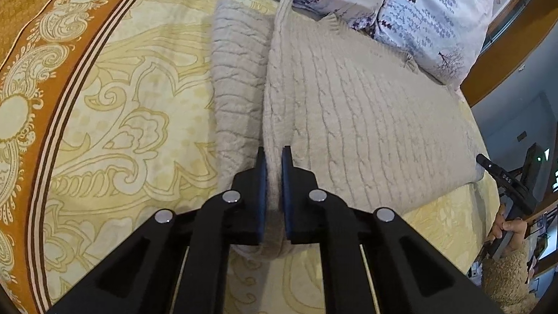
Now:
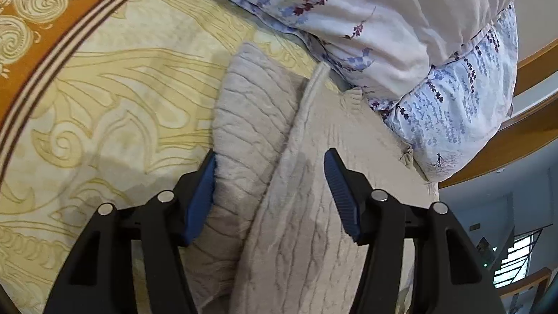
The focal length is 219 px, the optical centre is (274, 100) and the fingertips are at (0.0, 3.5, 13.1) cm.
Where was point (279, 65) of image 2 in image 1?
[249, 7]
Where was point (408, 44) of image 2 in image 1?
out of view
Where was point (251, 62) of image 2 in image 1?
[226, 8]
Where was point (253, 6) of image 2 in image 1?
out of view
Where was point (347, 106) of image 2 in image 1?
[324, 26]
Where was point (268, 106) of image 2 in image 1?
[247, 30]
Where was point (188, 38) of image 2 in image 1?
[180, 15]
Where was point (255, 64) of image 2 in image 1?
[229, 8]
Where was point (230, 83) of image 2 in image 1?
[216, 25]
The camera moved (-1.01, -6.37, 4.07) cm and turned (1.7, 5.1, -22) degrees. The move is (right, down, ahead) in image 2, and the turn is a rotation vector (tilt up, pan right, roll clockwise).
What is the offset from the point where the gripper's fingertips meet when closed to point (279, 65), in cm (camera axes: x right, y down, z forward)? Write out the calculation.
Match in image 1: (249, 7)
Lens distortion: too large to triangulate
Depth ≈ 15.7 cm
Right of the camera = (x − centre x) × depth ÷ focal length = (279 − 274) × 15.7 ÷ 219 = 0.4 cm
Down from the camera = (y − centre y) × depth ÷ focal length = (65 − 100) × 15.7 ÷ 219 = -2.5 cm
From the fingertips = (right, down, depth) − fingertips = (0.4, -2.5, 15.7) − (0.0, 3.5, 13.1) = (0.4, -6.0, 2.6) cm
Between the fingers? no
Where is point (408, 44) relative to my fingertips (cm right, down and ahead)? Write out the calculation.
Match in image 1: out of view, so can't triangulate
Depth ≈ 20.8 cm
Right of the camera ≈ 15.0 cm
Down from the camera ≈ -6.2 cm
From the fingertips = (right, down, depth) − fingertips = (15.0, -6.2, 20.8) − (0.0, 3.5, 13.1) = (15.0, -9.7, 7.7) cm
Between the fingers? no
